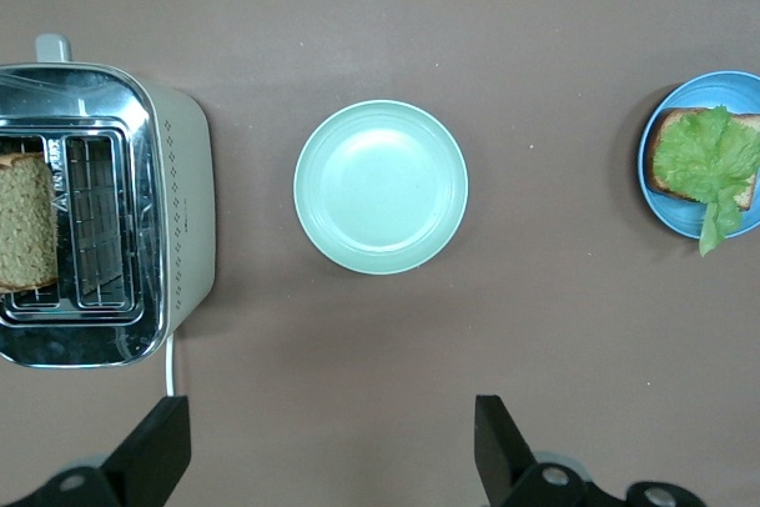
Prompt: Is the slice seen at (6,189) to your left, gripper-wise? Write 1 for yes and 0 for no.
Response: 1

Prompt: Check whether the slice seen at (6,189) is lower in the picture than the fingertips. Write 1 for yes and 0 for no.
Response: 0

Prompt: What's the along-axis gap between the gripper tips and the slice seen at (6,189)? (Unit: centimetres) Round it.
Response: 20 cm

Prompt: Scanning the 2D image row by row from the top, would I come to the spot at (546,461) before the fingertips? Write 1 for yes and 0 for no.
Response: 0

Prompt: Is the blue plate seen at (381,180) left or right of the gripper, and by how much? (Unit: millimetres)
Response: right: 29 mm

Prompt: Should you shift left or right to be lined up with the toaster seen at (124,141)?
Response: left

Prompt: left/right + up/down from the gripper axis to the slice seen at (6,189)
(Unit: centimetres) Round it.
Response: left: 26 cm and up: 7 cm

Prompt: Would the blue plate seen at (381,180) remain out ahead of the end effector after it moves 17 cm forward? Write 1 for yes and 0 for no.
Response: 1

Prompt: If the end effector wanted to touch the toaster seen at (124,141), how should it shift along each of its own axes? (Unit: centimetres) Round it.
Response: left: 18 cm, up: 11 cm and forward: 23 cm

